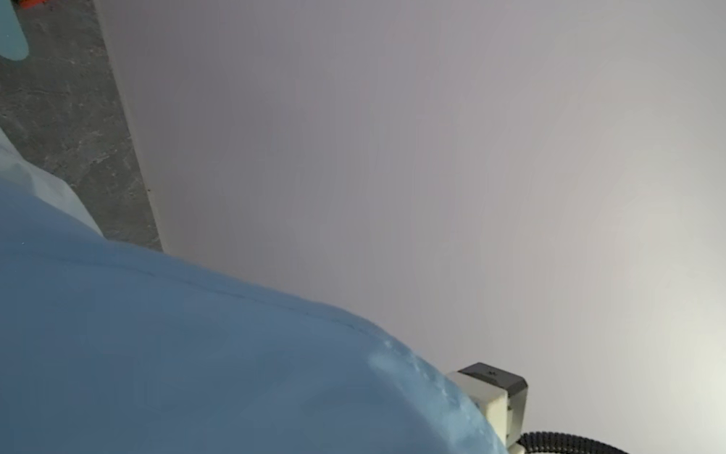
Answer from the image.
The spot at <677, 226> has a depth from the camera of five hundred sixty-five millimetres.
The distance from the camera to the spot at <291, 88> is six hundred thirty-four millimetres.
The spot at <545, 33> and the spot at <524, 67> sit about forty-three millimetres from each other.
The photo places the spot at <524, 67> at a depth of five hundred seventy millimetres.
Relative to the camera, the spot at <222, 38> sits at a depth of six hundred forty millimetres.
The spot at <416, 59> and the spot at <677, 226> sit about three hundred eighty-two millimetres from each other.
